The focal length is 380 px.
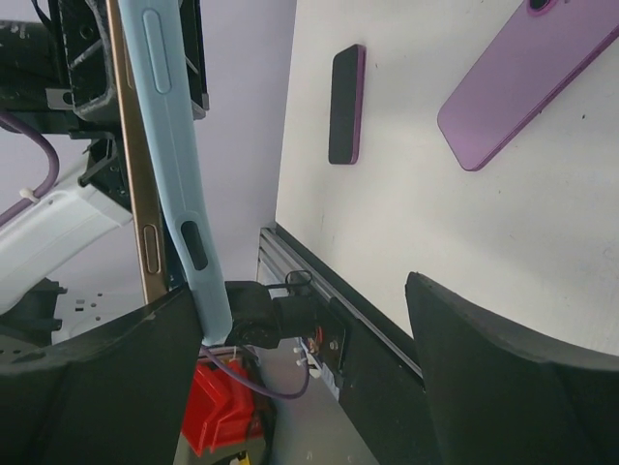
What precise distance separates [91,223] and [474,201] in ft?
1.054

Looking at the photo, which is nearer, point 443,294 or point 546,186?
point 443,294

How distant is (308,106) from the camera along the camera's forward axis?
0.604m

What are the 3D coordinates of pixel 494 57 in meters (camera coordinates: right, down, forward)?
(0.140, -0.136, 0.286)

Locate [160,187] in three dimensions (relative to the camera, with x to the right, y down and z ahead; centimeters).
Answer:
(-4.4, -1.4, 10.9)

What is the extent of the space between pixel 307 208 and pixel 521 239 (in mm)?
375

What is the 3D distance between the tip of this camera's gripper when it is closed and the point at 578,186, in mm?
195

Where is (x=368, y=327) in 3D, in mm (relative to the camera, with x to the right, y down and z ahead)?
(68, 111, 451)

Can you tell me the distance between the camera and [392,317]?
41.0 centimetres

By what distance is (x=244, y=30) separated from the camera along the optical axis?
733 mm

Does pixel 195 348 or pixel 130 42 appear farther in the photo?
pixel 195 348

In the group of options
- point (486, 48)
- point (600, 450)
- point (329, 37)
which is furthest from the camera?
point (329, 37)

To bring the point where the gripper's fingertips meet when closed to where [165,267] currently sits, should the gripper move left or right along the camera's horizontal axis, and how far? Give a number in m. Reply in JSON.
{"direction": "left", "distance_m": 0.047}

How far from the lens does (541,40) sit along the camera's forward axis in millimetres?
251

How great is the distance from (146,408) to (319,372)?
1.658 ft

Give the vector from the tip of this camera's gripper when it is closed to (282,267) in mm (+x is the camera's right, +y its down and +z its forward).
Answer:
(-52, 44, 560)

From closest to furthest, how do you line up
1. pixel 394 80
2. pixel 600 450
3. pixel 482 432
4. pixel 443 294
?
pixel 600 450, pixel 482 432, pixel 443 294, pixel 394 80

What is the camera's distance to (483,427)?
0.277 feet

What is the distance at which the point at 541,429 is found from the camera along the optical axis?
0.210 feet

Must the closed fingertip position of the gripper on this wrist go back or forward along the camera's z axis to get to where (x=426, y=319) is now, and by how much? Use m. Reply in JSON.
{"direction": "back", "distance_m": 0.026}

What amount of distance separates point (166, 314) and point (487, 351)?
0.082 m

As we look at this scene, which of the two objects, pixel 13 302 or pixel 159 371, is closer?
pixel 159 371

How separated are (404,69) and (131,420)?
39.5 centimetres

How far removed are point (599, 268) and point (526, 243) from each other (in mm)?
53

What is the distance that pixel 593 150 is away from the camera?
0.740 ft

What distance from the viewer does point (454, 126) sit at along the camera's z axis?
32.0 cm

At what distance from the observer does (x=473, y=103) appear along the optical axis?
0.305 meters
